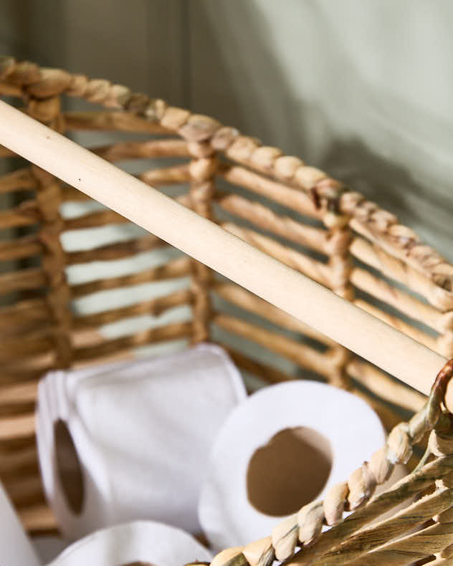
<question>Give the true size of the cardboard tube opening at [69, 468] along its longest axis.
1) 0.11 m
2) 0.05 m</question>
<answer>2</answer>
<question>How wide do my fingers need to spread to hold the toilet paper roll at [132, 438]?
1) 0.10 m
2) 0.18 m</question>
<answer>1</answer>
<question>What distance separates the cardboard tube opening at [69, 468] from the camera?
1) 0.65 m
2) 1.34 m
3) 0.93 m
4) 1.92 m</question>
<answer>1</answer>
